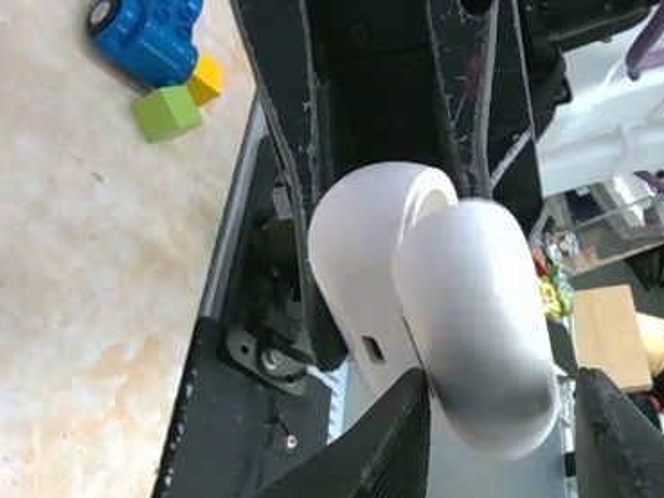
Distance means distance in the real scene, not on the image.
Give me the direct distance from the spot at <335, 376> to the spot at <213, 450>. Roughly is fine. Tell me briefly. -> It's about 5 inches.
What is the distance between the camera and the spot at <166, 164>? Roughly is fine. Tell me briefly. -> About 20 inches.
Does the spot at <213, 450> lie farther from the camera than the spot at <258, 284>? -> no
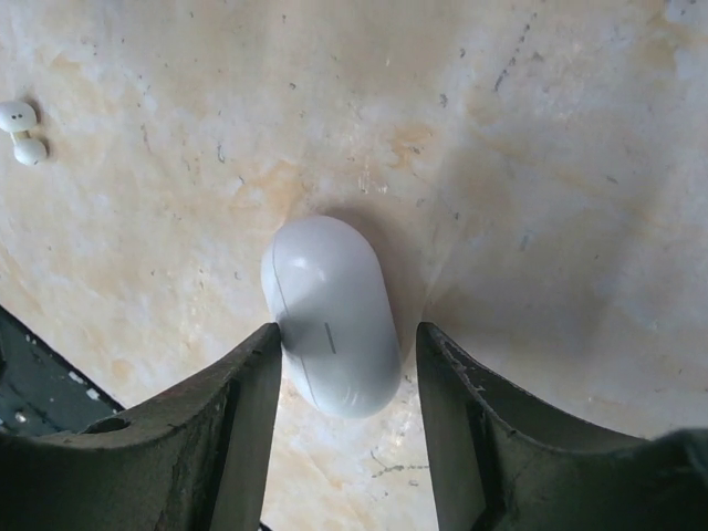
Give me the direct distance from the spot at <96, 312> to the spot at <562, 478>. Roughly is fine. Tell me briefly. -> It's about 10 inches.
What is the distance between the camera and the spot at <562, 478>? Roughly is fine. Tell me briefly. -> About 2 inches.
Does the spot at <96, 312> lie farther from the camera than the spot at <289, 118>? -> yes
